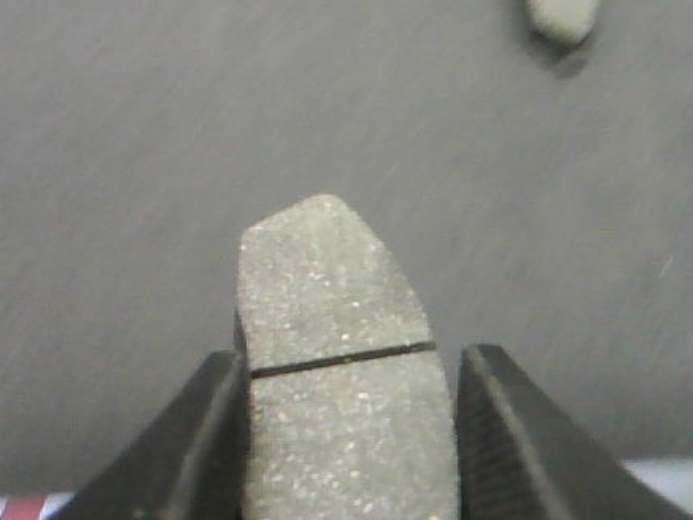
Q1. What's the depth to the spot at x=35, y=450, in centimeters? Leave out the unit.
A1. 30

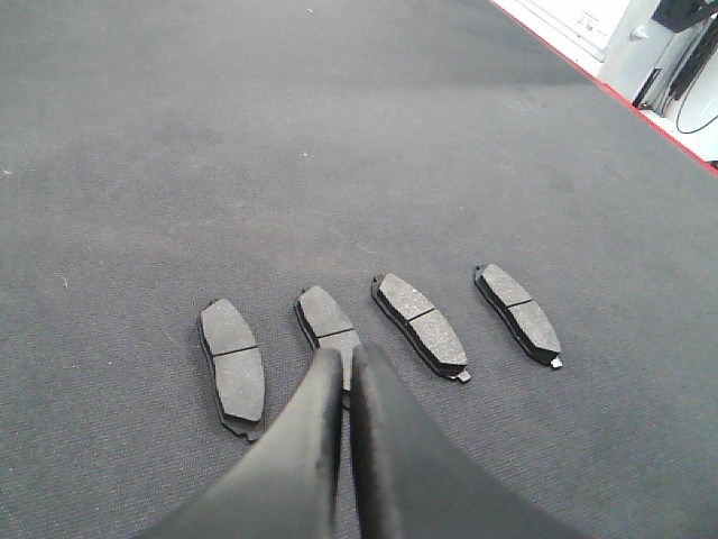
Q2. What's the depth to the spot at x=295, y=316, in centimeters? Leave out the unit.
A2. 44

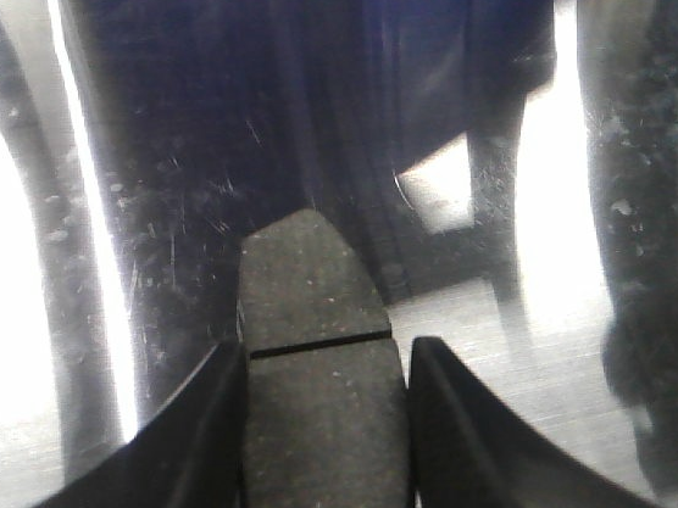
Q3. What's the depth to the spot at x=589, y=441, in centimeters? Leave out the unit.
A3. 24

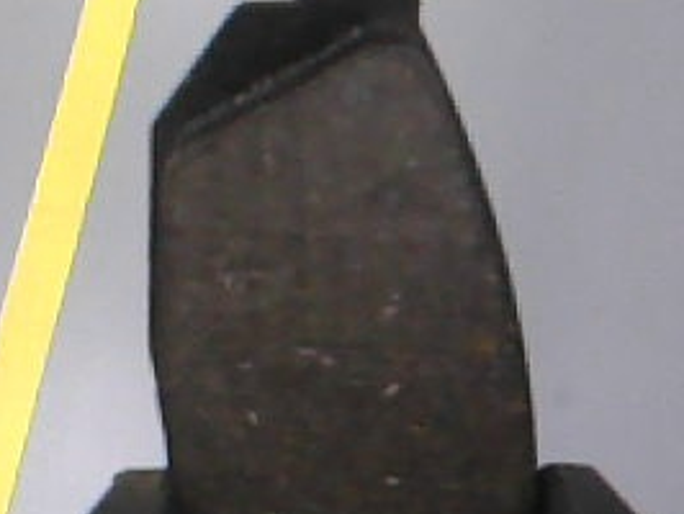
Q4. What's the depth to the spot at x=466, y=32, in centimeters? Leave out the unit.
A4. 123

